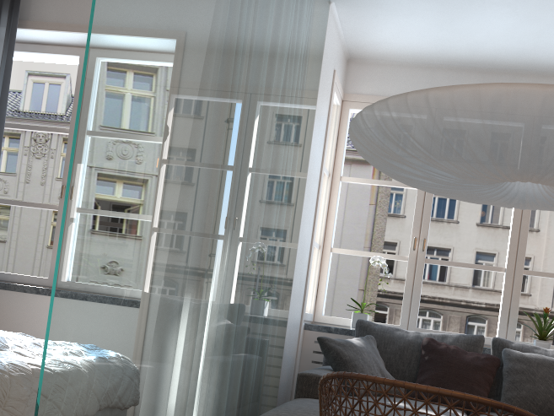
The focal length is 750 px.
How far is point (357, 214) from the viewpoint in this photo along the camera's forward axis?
6338cm

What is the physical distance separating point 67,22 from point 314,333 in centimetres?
262

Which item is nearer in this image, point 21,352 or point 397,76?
point 21,352

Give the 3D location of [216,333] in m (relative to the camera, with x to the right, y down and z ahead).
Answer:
(-0.25, 0.51, 3.04)

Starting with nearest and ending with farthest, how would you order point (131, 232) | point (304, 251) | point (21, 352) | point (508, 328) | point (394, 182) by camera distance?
point (131, 232), point (21, 352), point (304, 251), point (508, 328), point (394, 182)

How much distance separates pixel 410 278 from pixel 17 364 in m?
3.18

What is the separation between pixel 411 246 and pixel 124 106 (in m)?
3.65

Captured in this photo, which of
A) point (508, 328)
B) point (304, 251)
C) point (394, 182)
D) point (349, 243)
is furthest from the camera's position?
point (349, 243)

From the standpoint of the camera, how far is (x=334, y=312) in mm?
62476

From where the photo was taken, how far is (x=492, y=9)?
4549 millimetres

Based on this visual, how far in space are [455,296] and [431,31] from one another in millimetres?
56483

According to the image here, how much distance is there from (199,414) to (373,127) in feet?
4.28

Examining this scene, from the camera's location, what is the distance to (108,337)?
80.0 inches

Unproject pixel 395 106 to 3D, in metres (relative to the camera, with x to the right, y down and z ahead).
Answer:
(0.41, -0.35, 2.64)

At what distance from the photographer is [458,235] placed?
2370 inches

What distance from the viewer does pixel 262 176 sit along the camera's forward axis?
354 cm

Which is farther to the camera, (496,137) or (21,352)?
(21,352)

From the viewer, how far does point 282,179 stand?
3.97m

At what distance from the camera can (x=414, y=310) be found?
5.27 metres

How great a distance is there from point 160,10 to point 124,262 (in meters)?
0.72

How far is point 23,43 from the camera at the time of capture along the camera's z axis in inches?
215

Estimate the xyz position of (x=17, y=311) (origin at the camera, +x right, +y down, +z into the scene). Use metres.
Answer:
(-1.69, 0.68, 4.87)

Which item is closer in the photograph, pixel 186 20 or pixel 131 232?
pixel 131 232
